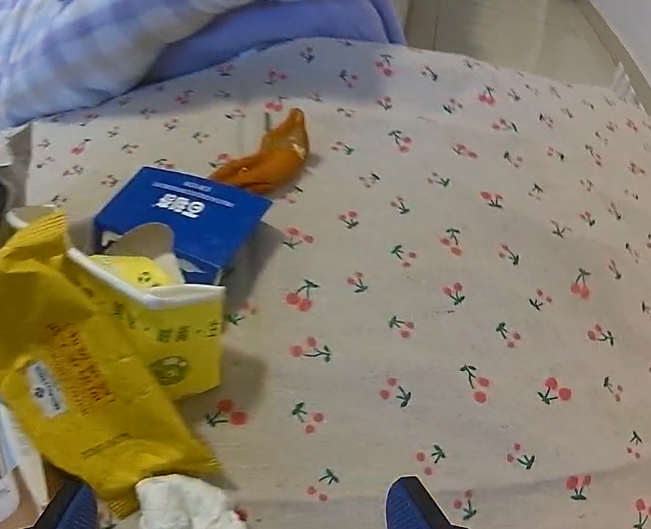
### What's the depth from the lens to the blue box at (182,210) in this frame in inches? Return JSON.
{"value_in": 8.7}

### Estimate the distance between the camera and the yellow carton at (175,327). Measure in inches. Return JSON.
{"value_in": 5.9}

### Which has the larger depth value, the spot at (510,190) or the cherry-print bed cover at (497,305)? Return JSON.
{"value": "spot at (510,190)"}

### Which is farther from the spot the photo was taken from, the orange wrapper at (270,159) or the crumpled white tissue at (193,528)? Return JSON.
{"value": "orange wrapper"}

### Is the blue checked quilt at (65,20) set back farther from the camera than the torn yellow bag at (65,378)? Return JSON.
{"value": true}

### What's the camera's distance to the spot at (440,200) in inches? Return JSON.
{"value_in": 9.8}

